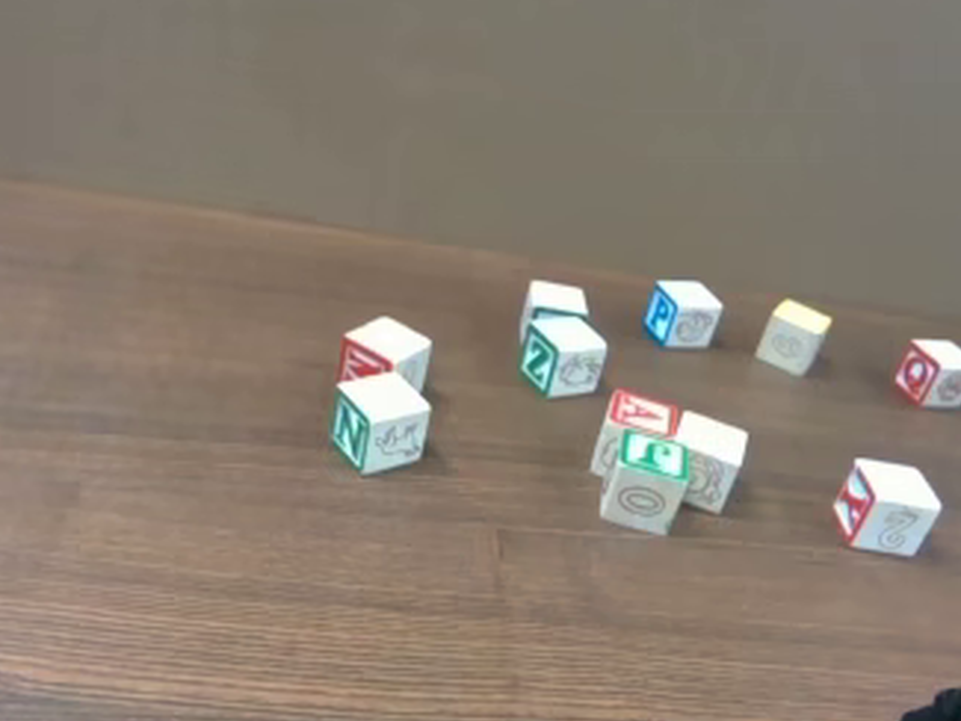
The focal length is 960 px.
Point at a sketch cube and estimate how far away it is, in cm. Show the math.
Position in the image: (382, 412)
Endpoints: (332, 424), (427, 424)
Size in the image = 427 - 332 = 95 px
Actual size ≈ 4.0 cm
Depth = focal length * actual size / size in the image = 960 * 4.0 / 95 = 40.4 cm
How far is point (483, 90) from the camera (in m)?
0.573
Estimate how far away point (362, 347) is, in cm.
43.8
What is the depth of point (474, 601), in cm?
35.5
